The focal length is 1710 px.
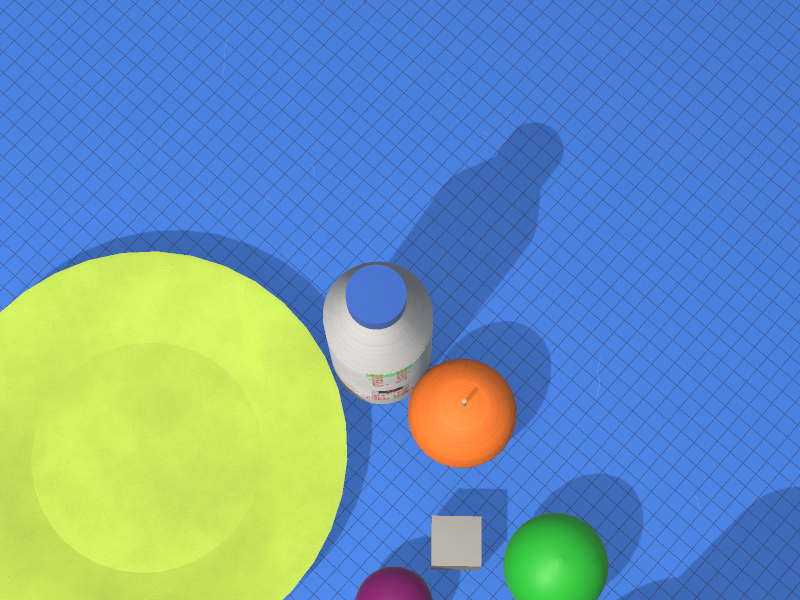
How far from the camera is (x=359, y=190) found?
3.299 feet

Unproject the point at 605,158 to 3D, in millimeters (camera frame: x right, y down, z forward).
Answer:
(121, -84, 1009)

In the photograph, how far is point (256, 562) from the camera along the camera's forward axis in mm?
943

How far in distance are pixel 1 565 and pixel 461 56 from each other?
398 millimetres

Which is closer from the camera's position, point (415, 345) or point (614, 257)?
point (415, 345)

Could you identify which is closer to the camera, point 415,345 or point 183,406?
point 415,345

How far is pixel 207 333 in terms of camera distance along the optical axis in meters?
0.978

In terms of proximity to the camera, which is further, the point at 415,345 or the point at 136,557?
the point at 136,557

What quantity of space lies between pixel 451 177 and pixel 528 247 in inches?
2.44

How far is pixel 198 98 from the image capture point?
3.346ft

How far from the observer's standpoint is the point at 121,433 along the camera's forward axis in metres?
0.969

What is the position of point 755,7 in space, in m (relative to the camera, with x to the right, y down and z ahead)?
(0.214, -0.176, 1.030)

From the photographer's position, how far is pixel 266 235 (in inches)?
39.36

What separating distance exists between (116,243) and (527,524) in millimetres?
291

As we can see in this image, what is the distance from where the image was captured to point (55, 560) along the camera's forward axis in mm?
949

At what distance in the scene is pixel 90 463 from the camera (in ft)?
3.167

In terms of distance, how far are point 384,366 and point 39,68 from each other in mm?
310
